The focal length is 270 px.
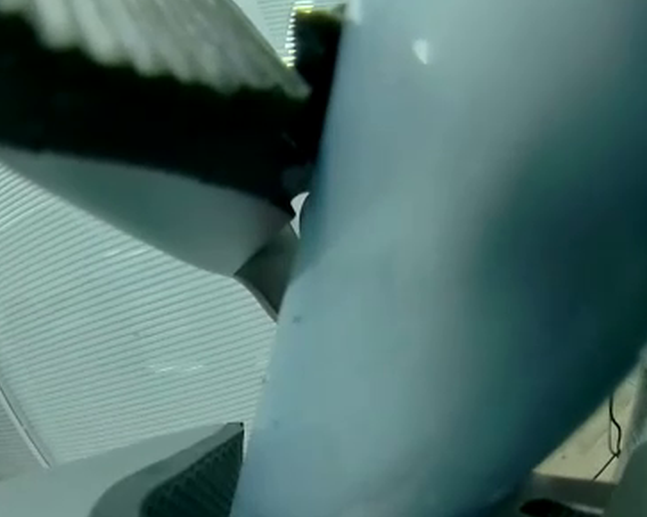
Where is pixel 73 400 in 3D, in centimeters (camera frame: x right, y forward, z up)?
(-82.6, 58.0, -47.2)

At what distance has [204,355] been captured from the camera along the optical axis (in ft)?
2.31

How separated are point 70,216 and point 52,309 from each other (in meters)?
0.30

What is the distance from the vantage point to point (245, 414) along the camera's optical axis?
2.464 ft

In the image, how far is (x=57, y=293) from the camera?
559 millimetres

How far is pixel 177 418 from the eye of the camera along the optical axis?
0.69 meters

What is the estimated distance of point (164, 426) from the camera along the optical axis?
0.68 metres

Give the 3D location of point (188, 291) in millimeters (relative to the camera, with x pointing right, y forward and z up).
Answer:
(-375, 681, -88)

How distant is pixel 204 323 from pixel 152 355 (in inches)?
7.83

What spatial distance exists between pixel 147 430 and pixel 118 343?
1.107 feet

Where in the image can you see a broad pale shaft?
(505, 195)

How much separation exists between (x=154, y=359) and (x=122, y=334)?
12.6 centimetres

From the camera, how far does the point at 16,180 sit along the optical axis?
1.615ft

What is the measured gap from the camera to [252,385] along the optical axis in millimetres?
755

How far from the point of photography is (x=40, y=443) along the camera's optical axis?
526 mm
